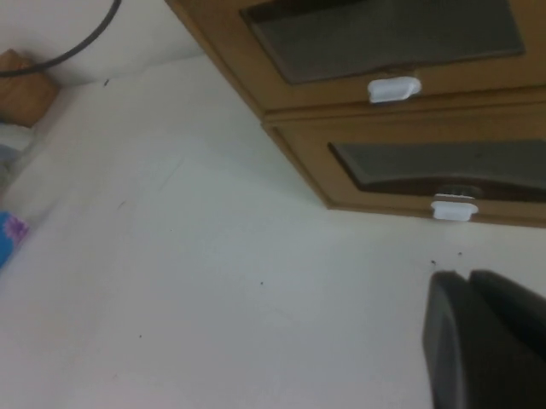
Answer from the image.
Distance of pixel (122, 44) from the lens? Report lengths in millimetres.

~1141 mm

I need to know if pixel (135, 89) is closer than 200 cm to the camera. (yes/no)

yes

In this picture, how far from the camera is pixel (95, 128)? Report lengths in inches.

~45.5 in

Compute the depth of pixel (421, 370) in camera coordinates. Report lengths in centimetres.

~41.6 cm

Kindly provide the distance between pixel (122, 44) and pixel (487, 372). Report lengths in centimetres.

~118.9 cm

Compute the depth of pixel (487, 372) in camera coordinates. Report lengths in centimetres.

~7.2 cm

